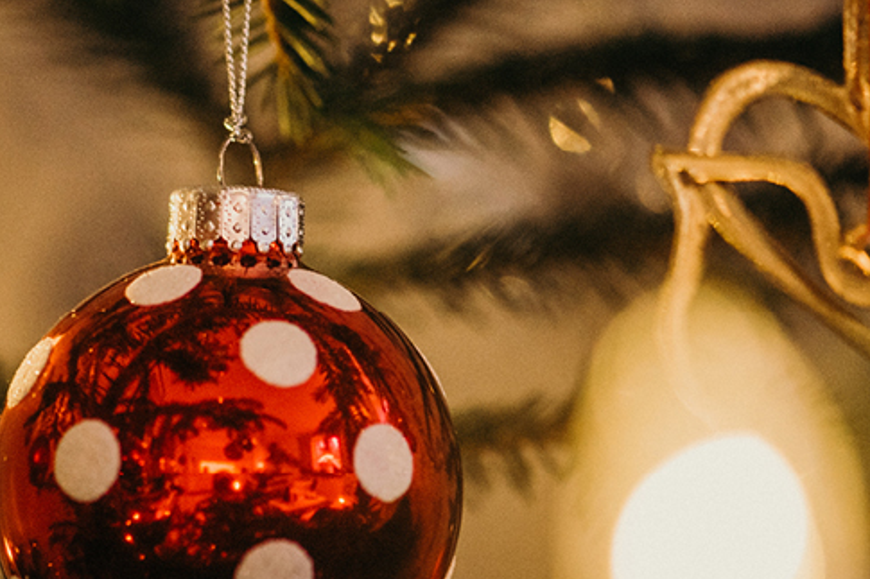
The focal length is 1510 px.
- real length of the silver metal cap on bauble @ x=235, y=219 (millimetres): 19
